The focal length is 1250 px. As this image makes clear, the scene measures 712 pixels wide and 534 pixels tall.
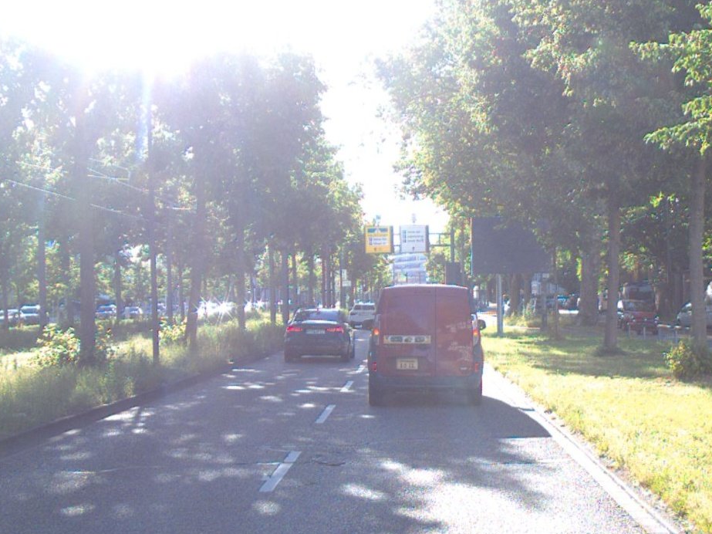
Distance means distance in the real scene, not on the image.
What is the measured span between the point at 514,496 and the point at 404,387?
313 inches

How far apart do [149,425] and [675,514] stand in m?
8.70

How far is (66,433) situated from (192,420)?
6.42ft

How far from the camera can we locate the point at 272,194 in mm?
44842

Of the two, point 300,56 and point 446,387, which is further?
point 300,56

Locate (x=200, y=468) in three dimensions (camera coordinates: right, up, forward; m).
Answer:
(-1.46, -1.82, 11.83)

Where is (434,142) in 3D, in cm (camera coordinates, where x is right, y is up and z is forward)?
(350, 529, 5547)

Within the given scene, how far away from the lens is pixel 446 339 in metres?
18.0

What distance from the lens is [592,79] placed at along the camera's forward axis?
2067cm

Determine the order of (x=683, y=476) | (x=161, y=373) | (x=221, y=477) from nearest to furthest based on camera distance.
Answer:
(x=683, y=476) < (x=221, y=477) < (x=161, y=373)

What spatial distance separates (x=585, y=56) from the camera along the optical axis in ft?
75.1

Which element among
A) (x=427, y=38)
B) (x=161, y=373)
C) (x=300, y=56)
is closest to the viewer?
(x=161, y=373)

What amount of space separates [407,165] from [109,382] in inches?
2016

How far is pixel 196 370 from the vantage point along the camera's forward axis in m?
25.9

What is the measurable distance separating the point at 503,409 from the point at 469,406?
2.61ft

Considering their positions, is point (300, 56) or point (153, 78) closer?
point (153, 78)

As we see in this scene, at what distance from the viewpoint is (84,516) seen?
930cm

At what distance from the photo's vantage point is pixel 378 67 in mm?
51163

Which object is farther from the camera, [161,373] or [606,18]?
[161,373]

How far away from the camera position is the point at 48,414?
15411 mm

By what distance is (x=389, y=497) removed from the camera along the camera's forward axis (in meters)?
9.93

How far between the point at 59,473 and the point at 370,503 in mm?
3569

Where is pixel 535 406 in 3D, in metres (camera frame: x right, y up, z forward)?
(2.72, -2.01, 18.66)
